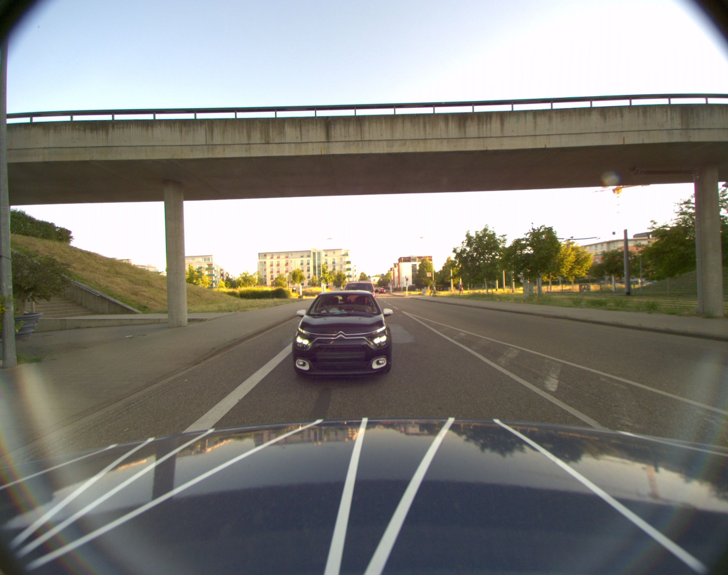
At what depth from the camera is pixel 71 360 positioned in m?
5.92

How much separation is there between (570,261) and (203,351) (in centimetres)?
5292

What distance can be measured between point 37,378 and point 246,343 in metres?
3.83

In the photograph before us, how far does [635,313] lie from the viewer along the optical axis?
11.8m

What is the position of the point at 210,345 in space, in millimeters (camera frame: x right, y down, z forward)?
(-4312, 1522, 7110)

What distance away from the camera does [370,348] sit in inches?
152

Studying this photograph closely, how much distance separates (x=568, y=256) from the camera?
42.7 meters

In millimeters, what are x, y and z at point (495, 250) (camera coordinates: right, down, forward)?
(13665, -4224, 26940)

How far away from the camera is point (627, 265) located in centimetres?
2372

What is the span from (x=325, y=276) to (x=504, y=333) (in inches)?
1472

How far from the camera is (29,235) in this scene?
58.5 ft

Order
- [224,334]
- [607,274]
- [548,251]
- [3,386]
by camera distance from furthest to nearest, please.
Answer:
[607,274], [548,251], [224,334], [3,386]

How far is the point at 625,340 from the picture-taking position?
7.32 m

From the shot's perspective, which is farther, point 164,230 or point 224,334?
point 164,230

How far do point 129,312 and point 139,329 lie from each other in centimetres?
560

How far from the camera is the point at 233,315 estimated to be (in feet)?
46.5

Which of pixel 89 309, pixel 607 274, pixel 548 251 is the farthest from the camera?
pixel 607 274

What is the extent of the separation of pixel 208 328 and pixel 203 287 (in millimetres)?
23227

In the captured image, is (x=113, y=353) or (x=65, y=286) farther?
(x=65, y=286)

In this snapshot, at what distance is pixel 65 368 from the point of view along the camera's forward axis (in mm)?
5339

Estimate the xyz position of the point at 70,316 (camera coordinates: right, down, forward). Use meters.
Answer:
(-14.97, 1.33, 12.96)

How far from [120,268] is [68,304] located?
907cm
